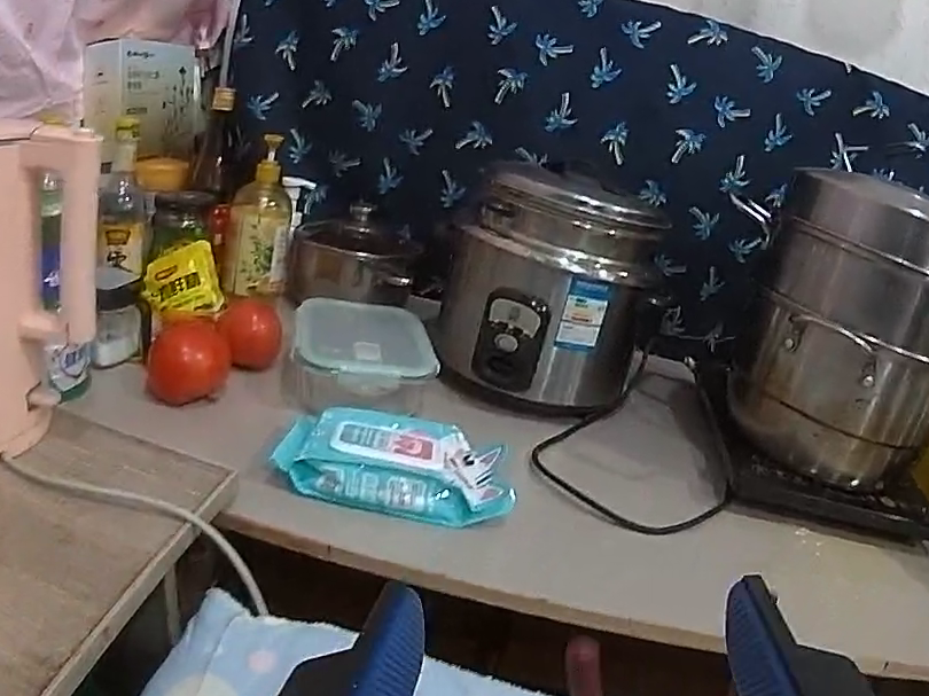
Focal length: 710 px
<question>To increase the gap between the wipes pack and the rice cooker by moving only the wipes pack, do I sweep it left or right in the image?</question>
<answer>left</answer>
<question>If the image were flipped horizontally, which would be further left, the rice cooker or the wipes pack?</question>
<answer>the rice cooker</answer>
